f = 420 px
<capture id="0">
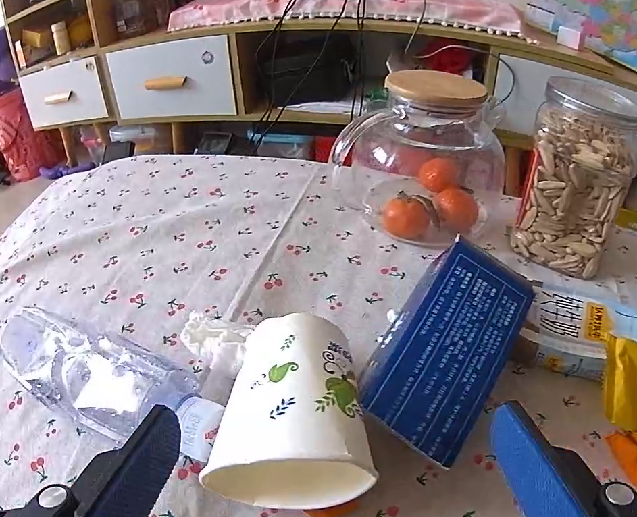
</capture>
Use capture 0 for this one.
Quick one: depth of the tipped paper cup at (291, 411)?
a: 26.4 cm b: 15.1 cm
b
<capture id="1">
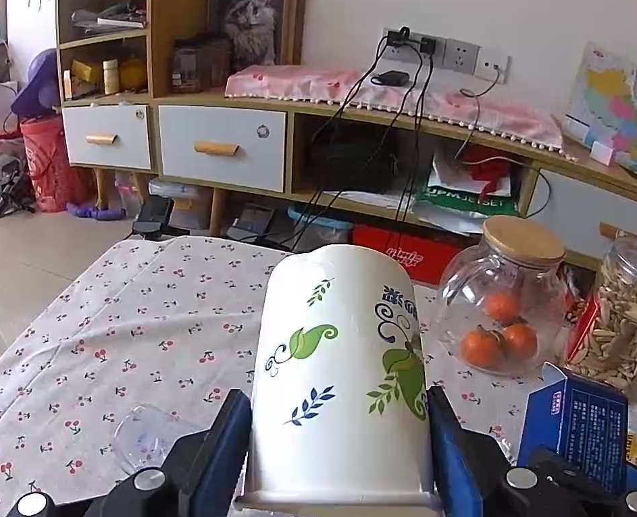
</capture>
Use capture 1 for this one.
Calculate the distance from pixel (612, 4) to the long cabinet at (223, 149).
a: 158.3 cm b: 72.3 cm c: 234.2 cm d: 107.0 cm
d
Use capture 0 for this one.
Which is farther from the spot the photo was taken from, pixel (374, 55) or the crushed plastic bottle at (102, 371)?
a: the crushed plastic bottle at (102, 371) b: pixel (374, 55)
b
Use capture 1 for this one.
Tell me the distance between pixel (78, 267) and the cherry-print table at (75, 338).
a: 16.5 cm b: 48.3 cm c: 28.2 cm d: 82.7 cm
d
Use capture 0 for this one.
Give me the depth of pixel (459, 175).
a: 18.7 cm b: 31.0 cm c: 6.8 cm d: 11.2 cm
b
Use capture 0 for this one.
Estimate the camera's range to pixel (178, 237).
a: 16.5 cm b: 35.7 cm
b
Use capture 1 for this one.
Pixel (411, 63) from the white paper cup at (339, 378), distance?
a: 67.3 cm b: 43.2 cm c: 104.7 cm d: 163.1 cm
c
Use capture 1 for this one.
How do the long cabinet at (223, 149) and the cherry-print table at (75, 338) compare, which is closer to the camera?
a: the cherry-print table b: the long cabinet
a
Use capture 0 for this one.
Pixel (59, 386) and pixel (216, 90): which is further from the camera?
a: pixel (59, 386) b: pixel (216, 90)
b
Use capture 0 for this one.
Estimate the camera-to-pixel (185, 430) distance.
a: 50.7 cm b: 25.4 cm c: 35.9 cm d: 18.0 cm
d
